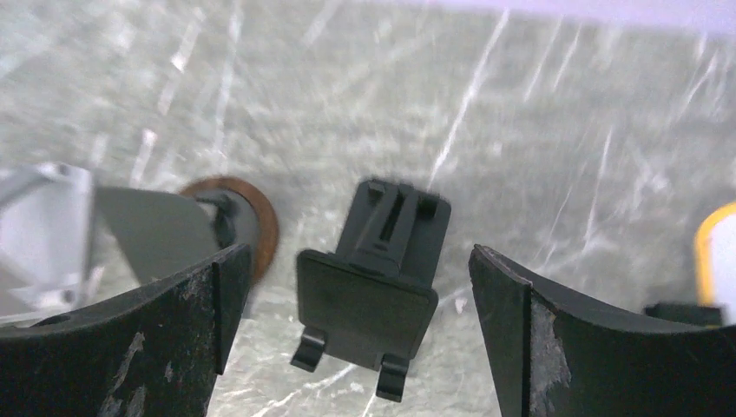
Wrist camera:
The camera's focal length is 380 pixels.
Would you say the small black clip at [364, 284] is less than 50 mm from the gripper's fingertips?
yep
